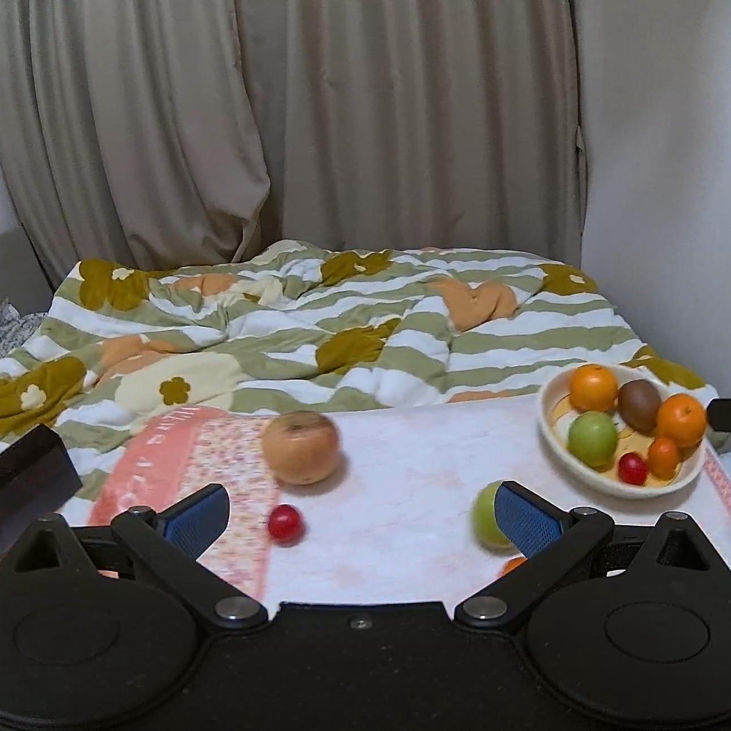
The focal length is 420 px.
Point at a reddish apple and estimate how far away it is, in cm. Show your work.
Pixel: (300, 447)
Opposite edges: (262, 456), (340, 442)
Span in the image = sqrt((340 - 262)^2 + (456 - 442)^2) = 79 px
True span: about 7.0 cm
Distance = focal length * true span / span in the image = 420 * 7.0 / 79 = 37.2 cm
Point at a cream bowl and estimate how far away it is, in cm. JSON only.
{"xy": [550, 436], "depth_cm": 36.2}
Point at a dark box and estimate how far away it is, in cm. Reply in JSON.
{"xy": [13, 473], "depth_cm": 64.0}
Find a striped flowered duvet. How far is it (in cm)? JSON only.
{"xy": [334, 338], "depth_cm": 90.0}
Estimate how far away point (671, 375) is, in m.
0.58
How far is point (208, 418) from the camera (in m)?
0.47
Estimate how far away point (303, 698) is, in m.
0.04
